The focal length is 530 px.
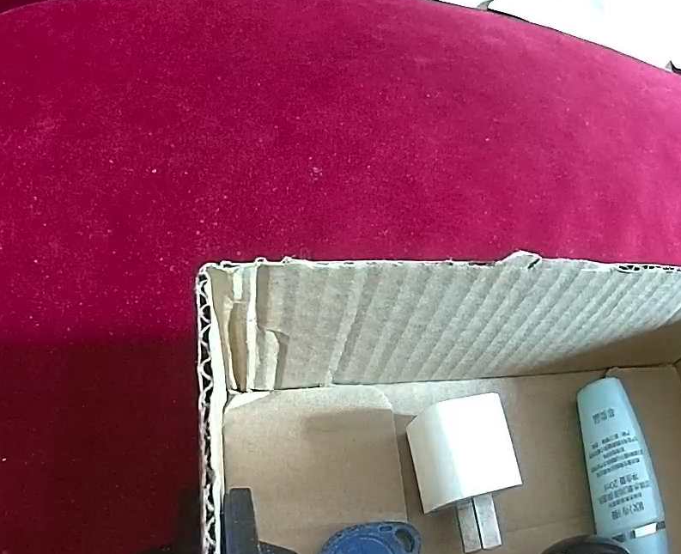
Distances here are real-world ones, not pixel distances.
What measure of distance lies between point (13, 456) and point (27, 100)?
0.699ft

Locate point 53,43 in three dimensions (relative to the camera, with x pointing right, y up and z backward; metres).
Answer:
(-0.181, 0.170, -0.298)

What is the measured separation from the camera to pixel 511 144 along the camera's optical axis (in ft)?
0.888

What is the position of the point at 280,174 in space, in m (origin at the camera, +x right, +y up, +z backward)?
(-0.025, 0.046, -0.232)

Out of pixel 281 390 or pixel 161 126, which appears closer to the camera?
pixel 281 390

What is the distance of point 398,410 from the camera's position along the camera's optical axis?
169 mm

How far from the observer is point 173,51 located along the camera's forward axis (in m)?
0.291

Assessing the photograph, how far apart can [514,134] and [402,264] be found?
7.68 inches

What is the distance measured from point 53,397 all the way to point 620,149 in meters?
0.331

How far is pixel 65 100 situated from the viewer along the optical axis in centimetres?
25.6

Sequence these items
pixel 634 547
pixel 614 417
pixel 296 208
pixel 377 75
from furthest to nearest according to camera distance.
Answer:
pixel 377 75, pixel 296 208, pixel 614 417, pixel 634 547

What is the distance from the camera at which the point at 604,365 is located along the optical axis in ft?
0.616

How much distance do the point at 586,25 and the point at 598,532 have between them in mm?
400

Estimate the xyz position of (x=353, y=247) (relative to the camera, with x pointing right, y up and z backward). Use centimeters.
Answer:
(0.5, 1.2, -21.2)

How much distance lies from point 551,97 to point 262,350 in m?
0.269

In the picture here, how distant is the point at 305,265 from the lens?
114 millimetres

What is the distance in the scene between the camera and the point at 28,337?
0.168 metres

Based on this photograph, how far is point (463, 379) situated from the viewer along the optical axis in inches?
6.98

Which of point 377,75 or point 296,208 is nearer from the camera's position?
point 296,208

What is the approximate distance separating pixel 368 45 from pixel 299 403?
0.787 ft

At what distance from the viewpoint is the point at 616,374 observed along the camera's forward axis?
191 mm

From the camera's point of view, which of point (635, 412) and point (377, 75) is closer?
point (635, 412)

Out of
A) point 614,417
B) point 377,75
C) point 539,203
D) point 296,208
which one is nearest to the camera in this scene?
point 614,417
